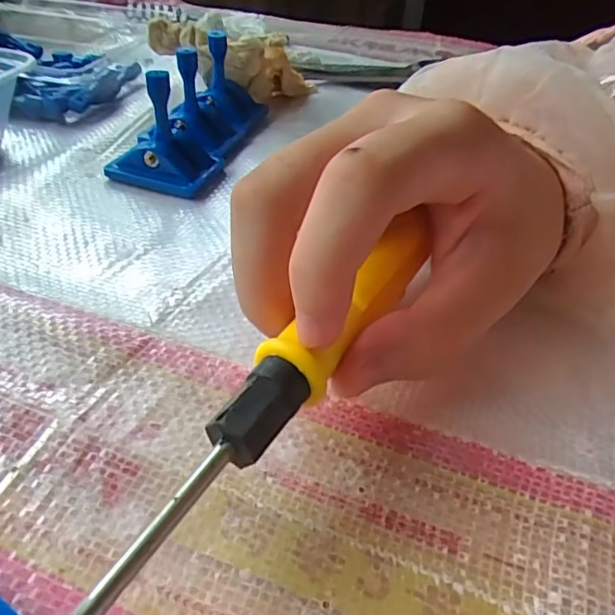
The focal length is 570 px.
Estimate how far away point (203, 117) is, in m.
0.248
